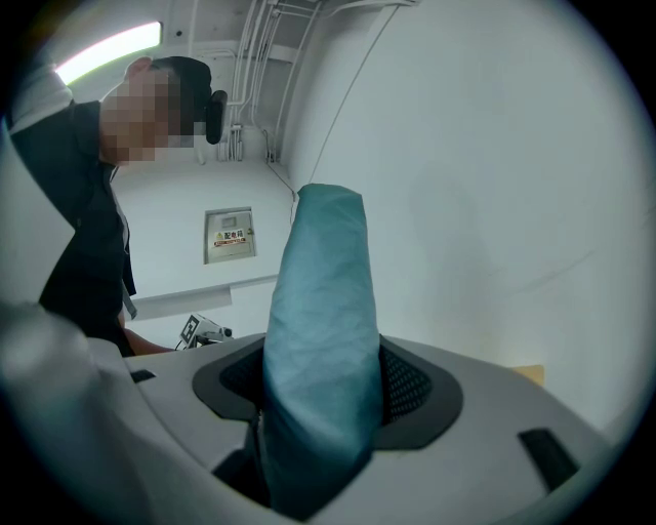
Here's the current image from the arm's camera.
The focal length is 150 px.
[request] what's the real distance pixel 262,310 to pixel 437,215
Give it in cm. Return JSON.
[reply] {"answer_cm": 127.1}
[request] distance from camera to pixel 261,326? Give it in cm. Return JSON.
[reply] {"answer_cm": 111.8}
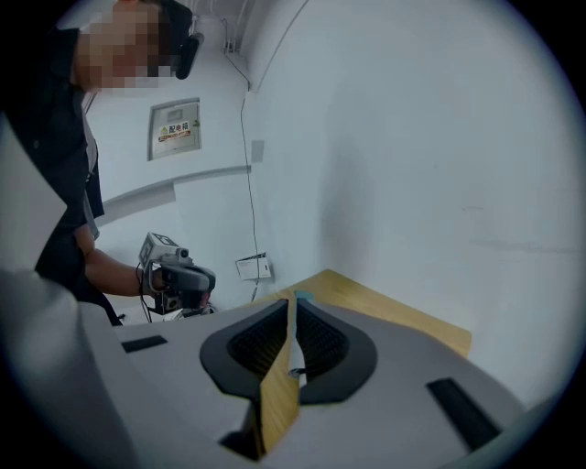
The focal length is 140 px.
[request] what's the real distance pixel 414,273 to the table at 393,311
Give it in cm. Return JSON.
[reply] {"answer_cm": 13.0}
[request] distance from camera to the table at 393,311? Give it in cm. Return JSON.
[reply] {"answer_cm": 32.4}
